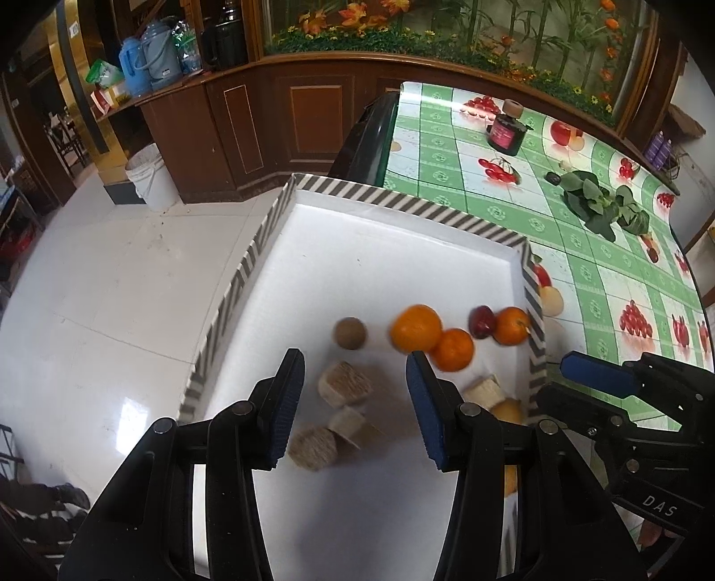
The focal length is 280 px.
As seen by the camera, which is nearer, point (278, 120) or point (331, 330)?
point (331, 330)

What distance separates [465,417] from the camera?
0.07 metres

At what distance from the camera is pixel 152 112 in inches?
32.02

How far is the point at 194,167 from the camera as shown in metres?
1.16

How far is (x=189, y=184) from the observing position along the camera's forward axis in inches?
49.40

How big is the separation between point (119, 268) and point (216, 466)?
1718mm

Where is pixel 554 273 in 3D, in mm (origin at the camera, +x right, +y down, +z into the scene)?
(221, -21, 244)

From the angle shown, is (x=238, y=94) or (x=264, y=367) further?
(x=238, y=94)

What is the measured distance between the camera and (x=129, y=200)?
1366 millimetres

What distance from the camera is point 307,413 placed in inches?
6.48

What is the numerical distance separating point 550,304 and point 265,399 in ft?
0.88

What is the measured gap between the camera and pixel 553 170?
1.184 ft

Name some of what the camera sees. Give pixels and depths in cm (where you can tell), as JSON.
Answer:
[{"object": "leafy sprig", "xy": [599, 206]}, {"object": "brown kiwi", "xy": [350, 332], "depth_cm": 18.5}, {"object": "dark jar", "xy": [507, 130], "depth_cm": 32.9}, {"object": "wooden counter", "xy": [268, 121], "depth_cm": 110.0}, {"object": "dark red date", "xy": [481, 321], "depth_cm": 19.1}, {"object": "green fruit-print cloth", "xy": [581, 233], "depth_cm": 28.0}]

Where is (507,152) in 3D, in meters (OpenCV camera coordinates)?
(0.252, -0.230, 0.360)

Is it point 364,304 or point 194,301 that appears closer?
point 364,304

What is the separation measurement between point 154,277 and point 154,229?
39.0 cm

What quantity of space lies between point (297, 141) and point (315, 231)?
1.22 m

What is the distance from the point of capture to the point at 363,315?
0.20m
